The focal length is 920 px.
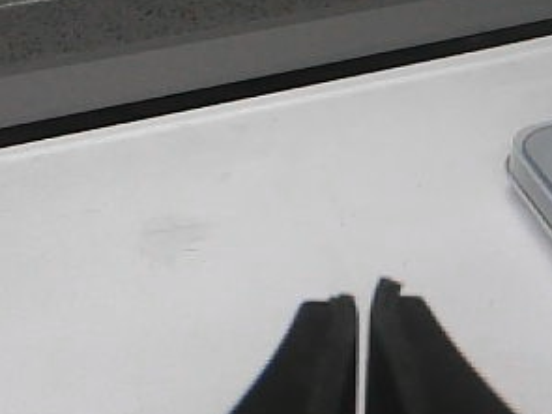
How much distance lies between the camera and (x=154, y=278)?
492 mm

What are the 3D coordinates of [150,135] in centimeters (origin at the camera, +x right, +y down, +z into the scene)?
(-8.1, -4.6, 60.1)

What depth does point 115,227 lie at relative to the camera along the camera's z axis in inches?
20.87

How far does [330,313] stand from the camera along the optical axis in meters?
0.114

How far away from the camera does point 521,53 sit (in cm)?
63.2

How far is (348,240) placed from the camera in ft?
1.631

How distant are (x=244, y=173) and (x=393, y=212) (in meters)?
0.099

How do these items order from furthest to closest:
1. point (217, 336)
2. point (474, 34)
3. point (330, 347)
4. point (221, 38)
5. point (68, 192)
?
point (474, 34) → point (221, 38) → point (68, 192) → point (217, 336) → point (330, 347)

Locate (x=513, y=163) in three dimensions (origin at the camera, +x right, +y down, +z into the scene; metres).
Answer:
(0.129, -0.023, 0.490)

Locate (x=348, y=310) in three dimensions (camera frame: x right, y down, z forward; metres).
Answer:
(0.009, 0.013, 0.119)

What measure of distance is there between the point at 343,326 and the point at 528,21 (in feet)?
1.916

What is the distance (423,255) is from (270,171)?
0.392 feet

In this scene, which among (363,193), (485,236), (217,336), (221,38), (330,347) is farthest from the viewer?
(221,38)

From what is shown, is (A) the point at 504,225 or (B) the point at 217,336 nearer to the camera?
(B) the point at 217,336

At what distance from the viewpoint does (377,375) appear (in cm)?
11.0

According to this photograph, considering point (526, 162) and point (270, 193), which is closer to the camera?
point (526, 162)

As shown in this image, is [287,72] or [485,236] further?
[287,72]

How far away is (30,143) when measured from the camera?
2.028 feet

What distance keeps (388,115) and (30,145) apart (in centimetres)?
23.1

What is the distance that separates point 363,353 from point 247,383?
5.5 cm

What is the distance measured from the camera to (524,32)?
0.657m

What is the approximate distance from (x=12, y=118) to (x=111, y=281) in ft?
0.555

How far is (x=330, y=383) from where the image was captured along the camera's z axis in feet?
0.321
